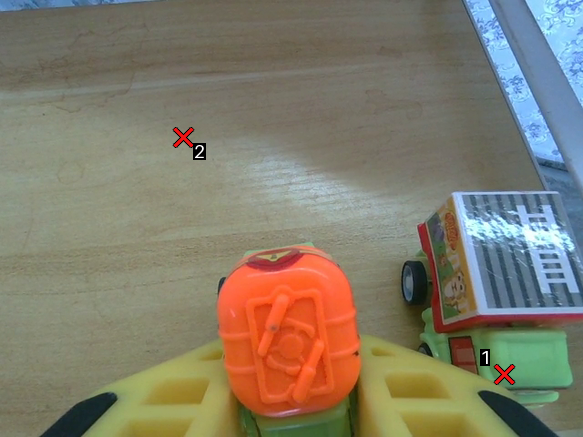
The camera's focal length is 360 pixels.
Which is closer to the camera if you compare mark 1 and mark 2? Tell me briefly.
Mark 1, it seems.
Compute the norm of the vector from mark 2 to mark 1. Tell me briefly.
Estimated: 12 cm.
